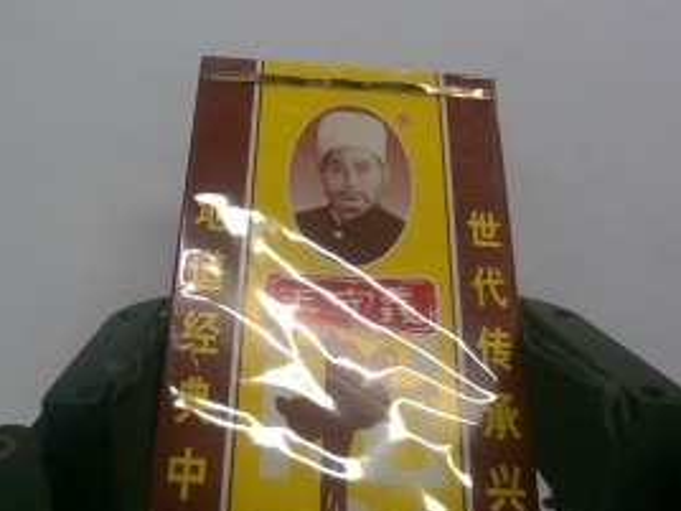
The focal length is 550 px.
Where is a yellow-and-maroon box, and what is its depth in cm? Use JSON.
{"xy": [344, 479], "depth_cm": 7.5}
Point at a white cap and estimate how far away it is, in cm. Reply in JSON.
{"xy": [351, 128], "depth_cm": 9.3}
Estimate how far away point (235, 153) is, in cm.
9.1
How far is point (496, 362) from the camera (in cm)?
8.2
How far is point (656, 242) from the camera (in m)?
0.167
